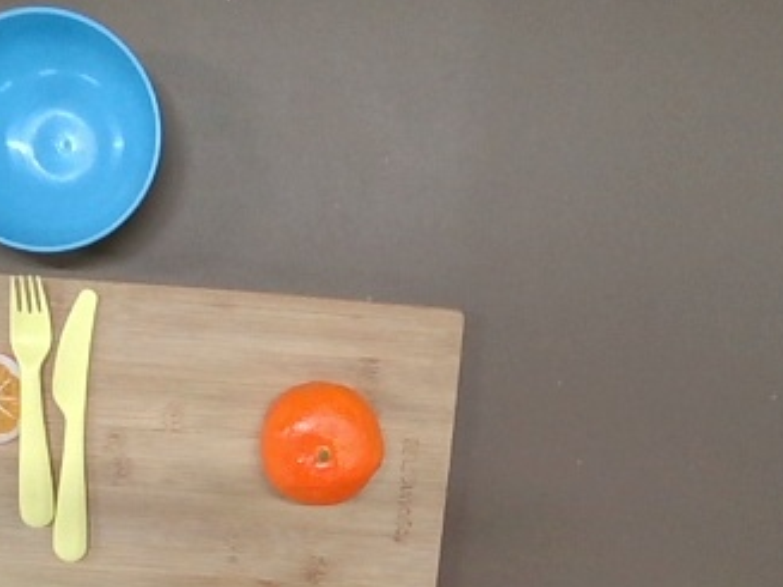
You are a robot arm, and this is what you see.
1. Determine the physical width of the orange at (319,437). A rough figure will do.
approx. 7 cm
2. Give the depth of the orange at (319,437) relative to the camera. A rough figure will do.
approx. 54 cm
